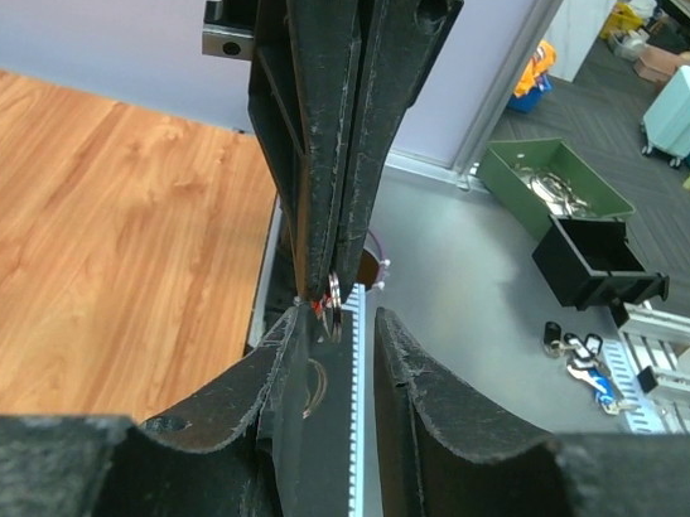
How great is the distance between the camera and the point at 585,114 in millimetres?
3503

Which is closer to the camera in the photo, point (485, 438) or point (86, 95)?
point (485, 438)

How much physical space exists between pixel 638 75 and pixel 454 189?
4.412 meters

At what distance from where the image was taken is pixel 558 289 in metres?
0.778

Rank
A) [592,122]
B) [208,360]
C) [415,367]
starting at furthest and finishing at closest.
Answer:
[592,122]
[208,360]
[415,367]

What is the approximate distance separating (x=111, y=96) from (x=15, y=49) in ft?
0.492

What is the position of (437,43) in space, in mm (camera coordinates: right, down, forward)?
(24, -56, 141)

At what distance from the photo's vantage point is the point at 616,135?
3403 millimetres

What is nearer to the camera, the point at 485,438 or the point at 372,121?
the point at 485,438

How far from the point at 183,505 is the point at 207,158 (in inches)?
30.65

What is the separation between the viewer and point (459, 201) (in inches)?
35.05

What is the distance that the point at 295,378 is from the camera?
10.2 cm

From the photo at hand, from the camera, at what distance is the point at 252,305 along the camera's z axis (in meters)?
0.618

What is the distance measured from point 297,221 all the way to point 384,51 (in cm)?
5.5

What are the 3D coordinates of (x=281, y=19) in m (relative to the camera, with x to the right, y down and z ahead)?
(-0.018, -0.069, 0.157)

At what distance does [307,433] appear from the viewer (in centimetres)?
52.4

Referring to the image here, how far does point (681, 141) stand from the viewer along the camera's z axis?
325.6 centimetres

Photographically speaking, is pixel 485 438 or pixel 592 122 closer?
pixel 485 438

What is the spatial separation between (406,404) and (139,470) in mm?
57

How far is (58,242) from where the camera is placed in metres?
0.600

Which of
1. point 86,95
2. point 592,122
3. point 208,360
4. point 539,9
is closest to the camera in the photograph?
point 208,360

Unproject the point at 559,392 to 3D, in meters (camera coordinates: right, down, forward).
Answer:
(0.259, 0.162, 0.659)

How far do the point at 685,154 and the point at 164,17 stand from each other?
3438mm
